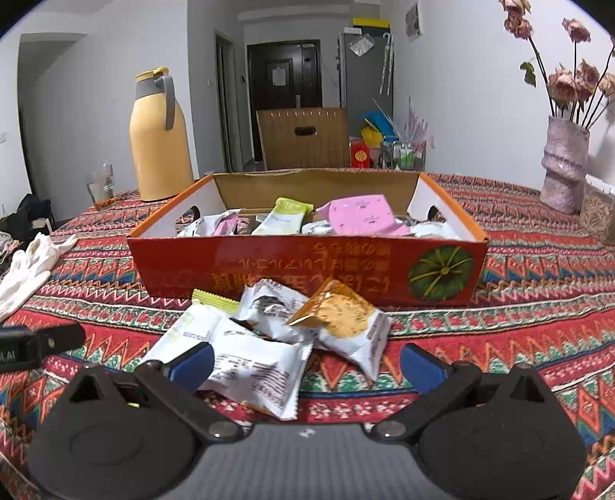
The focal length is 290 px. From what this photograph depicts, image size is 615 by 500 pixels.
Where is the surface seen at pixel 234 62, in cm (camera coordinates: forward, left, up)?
(313.5, 105.7, 306.0)

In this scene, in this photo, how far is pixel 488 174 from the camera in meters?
1.05

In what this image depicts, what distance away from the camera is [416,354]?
0.379 ft

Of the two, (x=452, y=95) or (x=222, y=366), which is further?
(x=452, y=95)

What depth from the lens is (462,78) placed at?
1080mm

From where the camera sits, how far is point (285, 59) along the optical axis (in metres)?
3.60

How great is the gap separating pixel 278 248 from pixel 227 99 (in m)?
4.01

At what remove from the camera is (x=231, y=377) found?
0.16 metres

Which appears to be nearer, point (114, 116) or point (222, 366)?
point (222, 366)

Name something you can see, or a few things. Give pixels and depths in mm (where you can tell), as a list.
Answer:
- red cardboard box (307, 265): 224 mm
- orange cracker packet (341, 319): 185 mm
- silver packet (268, 307): 197 mm
- clear container (597, 215)

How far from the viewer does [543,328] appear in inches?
7.94

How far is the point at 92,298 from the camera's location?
0.27 m

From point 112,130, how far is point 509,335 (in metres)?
3.46

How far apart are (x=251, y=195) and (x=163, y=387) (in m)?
0.39

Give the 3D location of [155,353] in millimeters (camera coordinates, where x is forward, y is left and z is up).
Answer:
(175, 108, -53)

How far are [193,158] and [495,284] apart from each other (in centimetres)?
284.8

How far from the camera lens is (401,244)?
0.21 meters

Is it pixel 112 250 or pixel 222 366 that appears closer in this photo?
pixel 222 366
